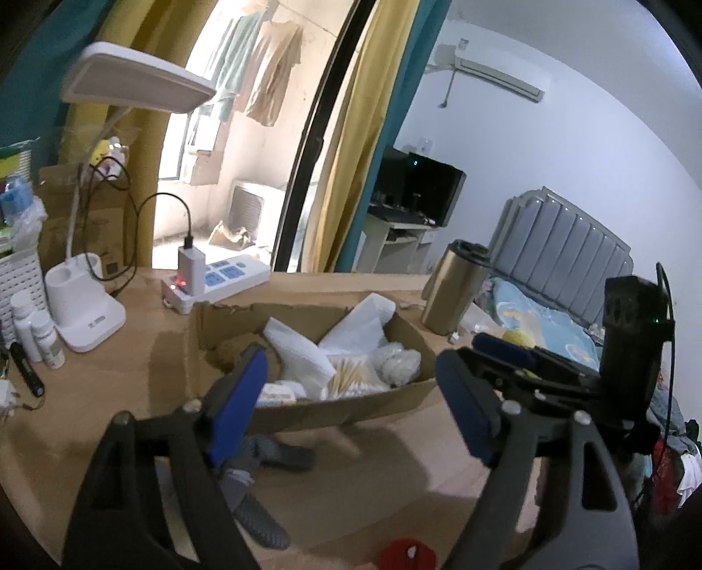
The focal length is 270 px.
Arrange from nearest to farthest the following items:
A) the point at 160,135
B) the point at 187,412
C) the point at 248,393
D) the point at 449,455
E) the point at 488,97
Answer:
the point at 187,412 < the point at 248,393 < the point at 449,455 < the point at 160,135 < the point at 488,97

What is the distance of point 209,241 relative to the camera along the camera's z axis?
2.097 metres

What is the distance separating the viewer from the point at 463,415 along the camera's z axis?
0.082m

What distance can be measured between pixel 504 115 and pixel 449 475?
2.395 meters

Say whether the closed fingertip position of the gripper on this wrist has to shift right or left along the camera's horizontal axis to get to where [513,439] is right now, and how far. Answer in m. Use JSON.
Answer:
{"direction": "right", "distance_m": 0.048}

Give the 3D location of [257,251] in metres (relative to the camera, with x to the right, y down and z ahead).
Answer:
(-0.575, -0.203, 1.624)

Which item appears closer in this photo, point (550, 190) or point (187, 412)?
point (187, 412)

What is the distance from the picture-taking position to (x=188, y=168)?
6.004 feet

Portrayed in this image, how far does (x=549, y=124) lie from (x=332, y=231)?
2.067m

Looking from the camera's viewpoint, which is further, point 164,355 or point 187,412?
point 164,355

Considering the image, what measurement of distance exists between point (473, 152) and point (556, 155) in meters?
0.755

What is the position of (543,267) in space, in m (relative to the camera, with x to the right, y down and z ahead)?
(1.599, -0.131, 1.793)

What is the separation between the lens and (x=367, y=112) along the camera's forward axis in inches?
33.96

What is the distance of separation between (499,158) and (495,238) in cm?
66.9

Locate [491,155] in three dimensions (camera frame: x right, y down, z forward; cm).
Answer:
(113.8, -102.3, 176.2)

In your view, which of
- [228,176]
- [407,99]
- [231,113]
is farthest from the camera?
[228,176]

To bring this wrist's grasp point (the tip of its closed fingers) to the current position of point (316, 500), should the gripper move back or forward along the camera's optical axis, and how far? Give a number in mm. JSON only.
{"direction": "forward", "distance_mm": 42}

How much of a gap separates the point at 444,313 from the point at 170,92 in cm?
48.8

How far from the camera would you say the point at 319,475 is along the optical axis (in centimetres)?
19.6

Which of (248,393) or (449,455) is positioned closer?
(248,393)

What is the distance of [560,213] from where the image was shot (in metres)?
1.617

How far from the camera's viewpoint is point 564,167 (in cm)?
151.1

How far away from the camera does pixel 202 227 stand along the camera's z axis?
2.225 m

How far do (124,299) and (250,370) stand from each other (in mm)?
343

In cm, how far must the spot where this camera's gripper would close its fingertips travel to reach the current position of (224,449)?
7.7

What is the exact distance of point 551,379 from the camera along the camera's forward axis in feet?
0.537

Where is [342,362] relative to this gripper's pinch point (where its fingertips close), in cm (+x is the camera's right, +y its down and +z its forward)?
(-0.7, 5.1, 15.5)
